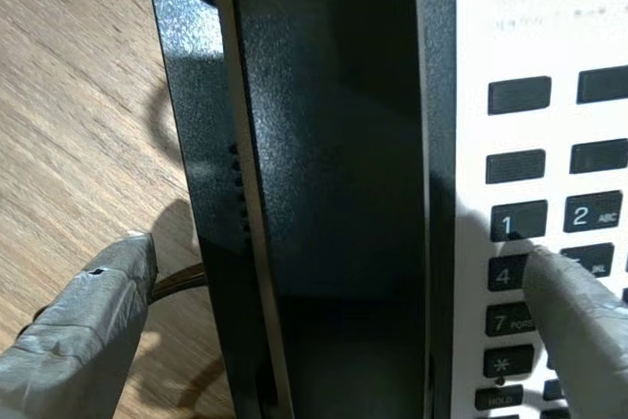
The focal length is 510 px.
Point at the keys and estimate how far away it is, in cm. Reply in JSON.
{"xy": [583, 218], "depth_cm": 14.0}
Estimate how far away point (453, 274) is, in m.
0.145
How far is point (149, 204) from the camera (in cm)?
17.9
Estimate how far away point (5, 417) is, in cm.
8.7
